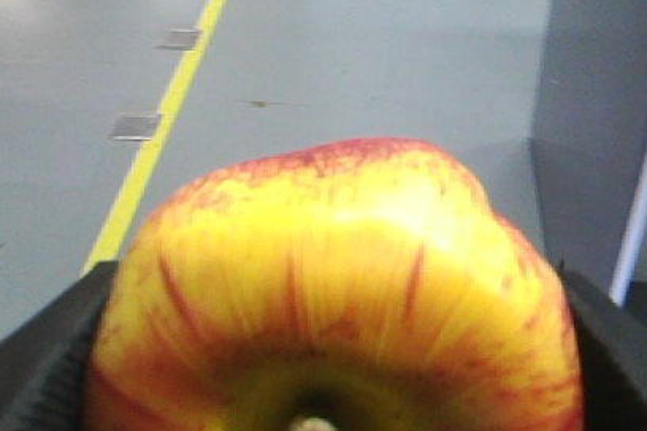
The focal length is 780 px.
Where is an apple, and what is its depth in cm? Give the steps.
Position in the image: (333, 349)
Endpoints: (97, 334), (573, 334)
Size in the image = 573 - 97 = 476 px
Actual size: about 5.6 cm
Depth = focal length * actual size / size in the image = 780 * 5.6 / 476 = 9.2 cm
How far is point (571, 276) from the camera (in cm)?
11.2
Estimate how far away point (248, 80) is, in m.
2.252
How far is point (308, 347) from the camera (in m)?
0.087
